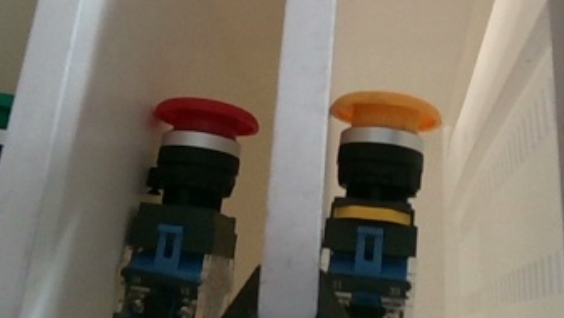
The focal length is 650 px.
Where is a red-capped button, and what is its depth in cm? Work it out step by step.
Pixel: (206, 117)
Edges: (153, 107), (257, 125)
Span in pixels = sqrt((257 - 153)^2 + (125 - 107)^2) = 106 px
Actual span: about 3.8 cm
Distance from the camera = focal length * actual span / span in pixels = 650 * 3.8 / 106 = 23.3 cm
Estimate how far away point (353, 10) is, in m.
0.287
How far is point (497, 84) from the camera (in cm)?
28.4
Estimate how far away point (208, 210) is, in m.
0.218
